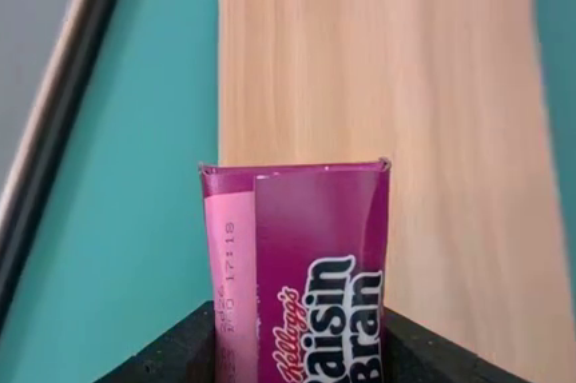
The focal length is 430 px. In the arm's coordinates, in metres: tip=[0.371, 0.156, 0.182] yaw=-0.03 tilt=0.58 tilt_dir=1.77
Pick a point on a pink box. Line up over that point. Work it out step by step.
Pink box: at (298, 327)
Where the gripper would land: (294, 320)
Offset right in the picture ≈ 0.003 m
Offset up in the picture ≈ -0.003 m
Picture right, in the arm's axes = (cos(yaw), sin(yaw)) = (cos(-0.03), sin(-0.03)) = (1.000, -0.030)
Picture up, in the arm's axes = (-sin(yaw), cos(yaw)) = (0.030, 1.000)
Move = offset right × picture right + offset up × picture up = 0.003 × (1.000, -0.030) + (-0.003) × (0.030, 1.000) = (0.003, -0.003) m
Goal = tip + move = (0.371, 0.156) + (0.003, -0.003) = (0.374, 0.153) m
Distance to move = √(0.003² + (-0.003)²) = 0.004 m
Lined up already (within 0.02 m)? 0.004 < 0.02, so yes
